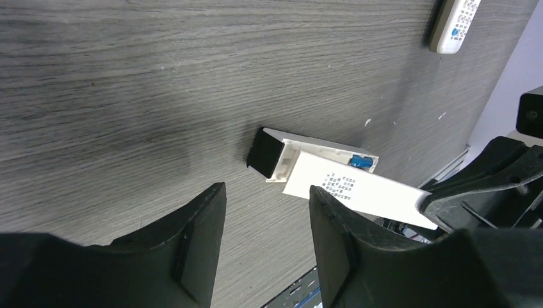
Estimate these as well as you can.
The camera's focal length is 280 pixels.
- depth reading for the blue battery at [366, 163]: 24.8 centimetres
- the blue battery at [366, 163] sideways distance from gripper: Right: 8.9 centimetres
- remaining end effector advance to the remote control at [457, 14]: 17.4 centimetres
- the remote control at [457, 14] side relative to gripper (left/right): Right
